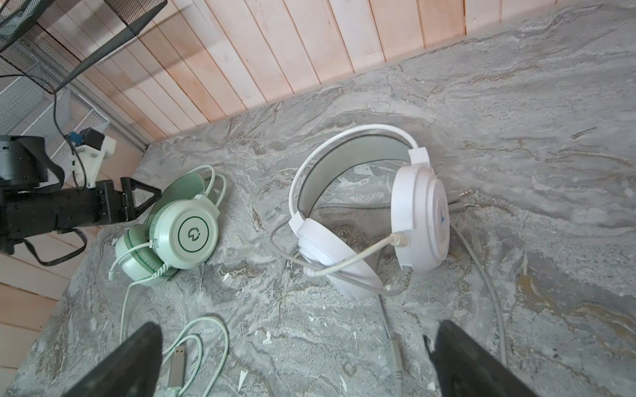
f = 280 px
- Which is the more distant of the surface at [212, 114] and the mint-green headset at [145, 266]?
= surface at [212, 114]
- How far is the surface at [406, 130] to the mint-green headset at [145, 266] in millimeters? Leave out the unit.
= 445
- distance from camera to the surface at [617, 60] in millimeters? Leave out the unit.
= 335
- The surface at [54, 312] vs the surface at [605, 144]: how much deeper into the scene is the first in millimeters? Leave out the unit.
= 278
